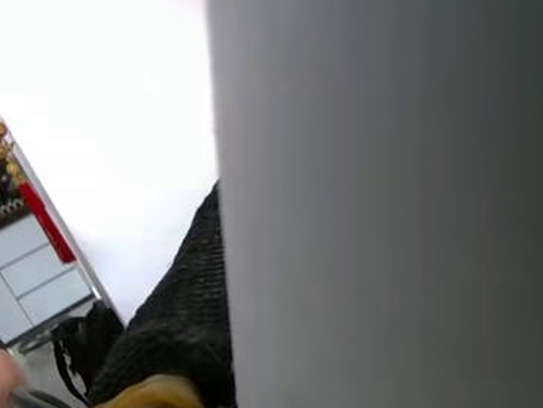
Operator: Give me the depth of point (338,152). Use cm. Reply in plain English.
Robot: The depth of point (338,152) is 4.9 cm.
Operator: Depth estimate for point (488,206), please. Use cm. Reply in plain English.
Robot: Point (488,206) has a depth from the camera of 4.7 cm.
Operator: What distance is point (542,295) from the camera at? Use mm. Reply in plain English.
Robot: The distance from the camera to point (542,295) is 52 mm.
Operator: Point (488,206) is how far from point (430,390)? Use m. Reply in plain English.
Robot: The 3D distance between point (430,390) and point (488,206) comes to 0.021 m.
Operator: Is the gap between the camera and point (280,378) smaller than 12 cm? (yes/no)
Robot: Yes.
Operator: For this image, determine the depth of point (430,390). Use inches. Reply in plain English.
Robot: The range from the camera to point (430,390) is 2.3 in.
